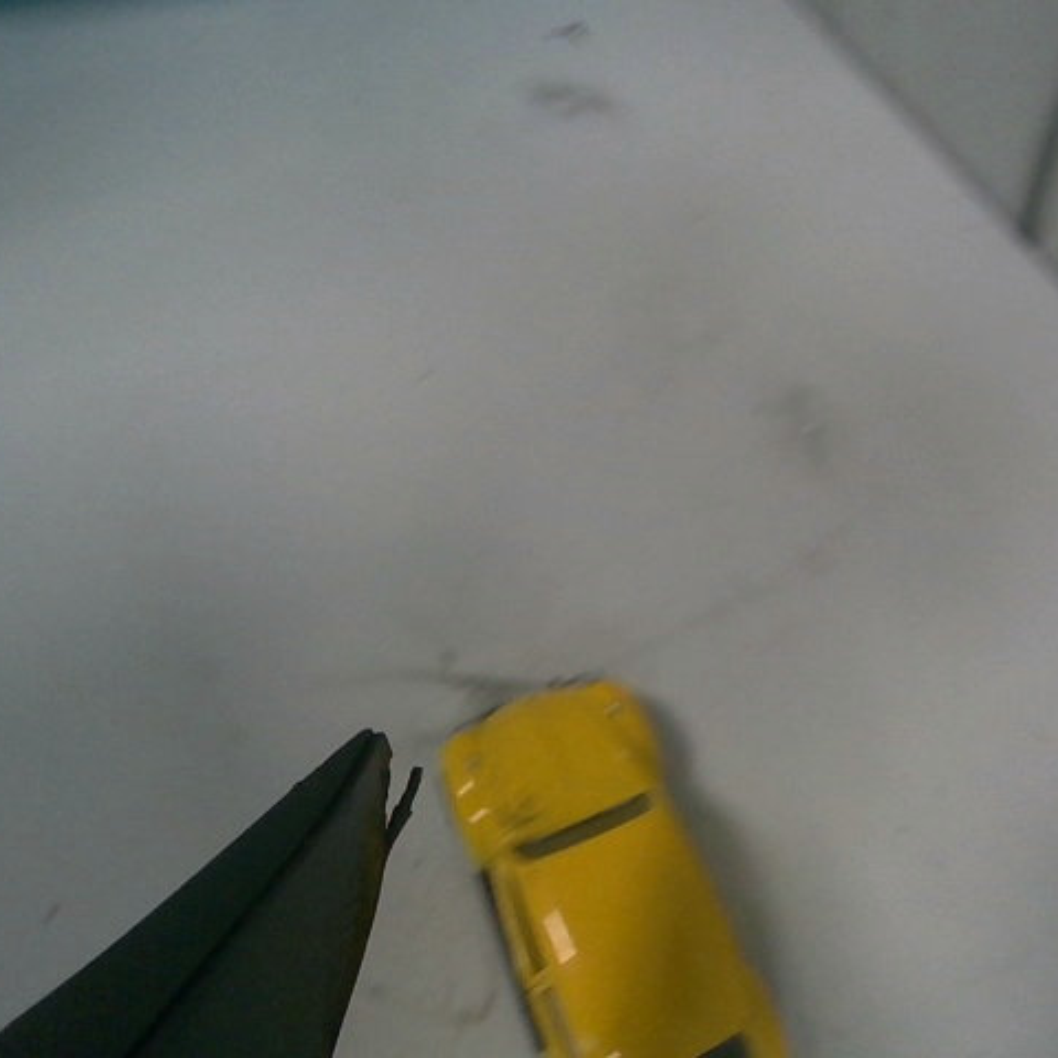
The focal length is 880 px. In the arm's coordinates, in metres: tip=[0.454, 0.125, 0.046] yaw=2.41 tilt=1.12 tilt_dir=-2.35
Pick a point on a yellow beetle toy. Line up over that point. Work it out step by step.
Yellow beetle toy: pixel (594, 882)
Spot straight below the gripper: (631, 891)
Gap right in the picture ≈ -0.007 m
Gap up in the picture ≈ 0.002 m
Picture right, in the arm's axes = (cos(yaw), sin(yaw)) = (cos(2.41), sin(2.41)) = (-0.744, 0.668)
Picture up, in the arm's axes = (-sin(yaw), cos(yaw)) = (-0.668, -0.744)
Move = gap right · picture right + gap up · picture up = -0.007 · (-0.744, 0.668) + 0.002 · (-0.668, -0.744) = (0.004, -0.006) m
New position = tip + move = (0.454, 0.125) + (0.004, -0.006) = (0.458, 0.119) m
Length of the move = √(0.004² + (-0.006)²) = 0.007 m
Lined up already (within 0.02 m)? 0.007 < 0.02, so yes
